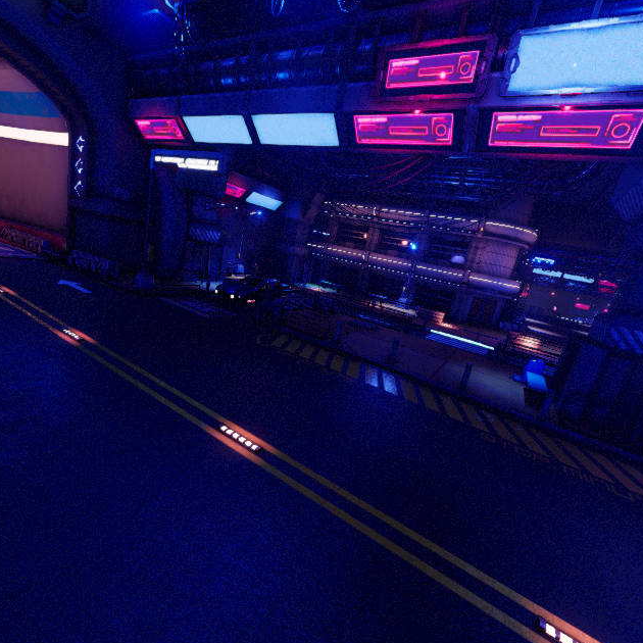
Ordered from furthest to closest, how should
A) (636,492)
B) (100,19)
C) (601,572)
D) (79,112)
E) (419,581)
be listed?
(79,112)
(100,19)
(636,492)
(601,572)
(419,581)

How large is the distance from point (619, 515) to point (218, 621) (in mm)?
8399

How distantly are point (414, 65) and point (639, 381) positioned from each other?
12.7 metres

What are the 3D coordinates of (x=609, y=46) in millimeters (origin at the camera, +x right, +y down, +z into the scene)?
(7434, -7086, 8495)

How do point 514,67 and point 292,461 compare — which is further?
point 514,67

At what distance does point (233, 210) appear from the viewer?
30109 mm

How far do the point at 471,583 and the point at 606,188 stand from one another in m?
31.2

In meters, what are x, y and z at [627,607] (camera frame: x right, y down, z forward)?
(4.63, 4.34, 4.93)

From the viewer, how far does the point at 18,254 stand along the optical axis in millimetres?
21390

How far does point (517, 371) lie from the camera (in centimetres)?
1700

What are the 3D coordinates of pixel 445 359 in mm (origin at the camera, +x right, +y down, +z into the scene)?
(6175, 1918, 16272)

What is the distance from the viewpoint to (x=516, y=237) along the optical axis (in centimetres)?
2807

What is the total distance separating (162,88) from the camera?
18.4 meters

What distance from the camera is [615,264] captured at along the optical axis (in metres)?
33.5

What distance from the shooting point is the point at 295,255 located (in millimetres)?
34666

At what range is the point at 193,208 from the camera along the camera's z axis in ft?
76.4

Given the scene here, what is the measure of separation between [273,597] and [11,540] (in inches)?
133

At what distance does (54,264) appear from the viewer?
20.5 meters

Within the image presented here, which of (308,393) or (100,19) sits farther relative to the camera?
(100,19)

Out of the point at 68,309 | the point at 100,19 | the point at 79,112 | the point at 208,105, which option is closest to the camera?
the point at 68,309

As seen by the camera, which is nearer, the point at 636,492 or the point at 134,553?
the point at 134,553

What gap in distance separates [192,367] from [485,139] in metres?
12.2

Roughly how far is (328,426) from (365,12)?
14.3 meters
